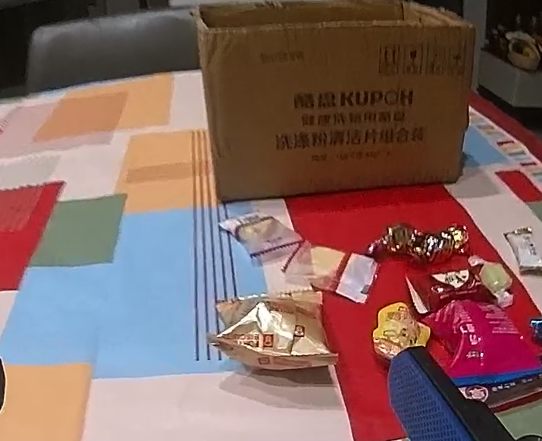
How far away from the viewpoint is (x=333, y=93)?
1.184 feet

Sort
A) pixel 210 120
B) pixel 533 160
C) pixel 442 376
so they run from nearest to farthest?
pixel 442 376 < pixel 210 120 < pixel 533 160

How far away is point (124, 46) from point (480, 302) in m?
0.750

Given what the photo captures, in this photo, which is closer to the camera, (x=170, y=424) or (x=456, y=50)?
(x=170, y=424)

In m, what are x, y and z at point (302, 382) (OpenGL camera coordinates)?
(0.020, -0.091, -0.252)

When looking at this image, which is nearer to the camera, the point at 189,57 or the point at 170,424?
the point at 170,424

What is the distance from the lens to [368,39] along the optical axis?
1.110ft

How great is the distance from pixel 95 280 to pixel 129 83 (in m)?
0.506

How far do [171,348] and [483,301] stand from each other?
20.6 centimetres

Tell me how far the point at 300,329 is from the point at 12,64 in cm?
372.0

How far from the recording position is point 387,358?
0.252m

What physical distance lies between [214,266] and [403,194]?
191 millimetres

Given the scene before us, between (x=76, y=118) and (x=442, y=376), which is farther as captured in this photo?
(x=76, y=118)

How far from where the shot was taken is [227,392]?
0.809 ft

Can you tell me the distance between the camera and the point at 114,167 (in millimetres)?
477

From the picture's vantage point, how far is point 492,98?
94.21 inches

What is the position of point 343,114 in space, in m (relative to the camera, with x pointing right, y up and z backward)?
(0.061, 0.085, -0.373)

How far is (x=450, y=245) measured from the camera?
33.2 cm

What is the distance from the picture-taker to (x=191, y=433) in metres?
0.224

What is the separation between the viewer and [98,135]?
0.556m

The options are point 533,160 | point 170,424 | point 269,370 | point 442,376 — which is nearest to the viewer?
point 442,376

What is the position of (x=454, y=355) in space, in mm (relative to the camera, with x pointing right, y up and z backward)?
(103, -73, -236)

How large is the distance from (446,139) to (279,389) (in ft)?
0.898
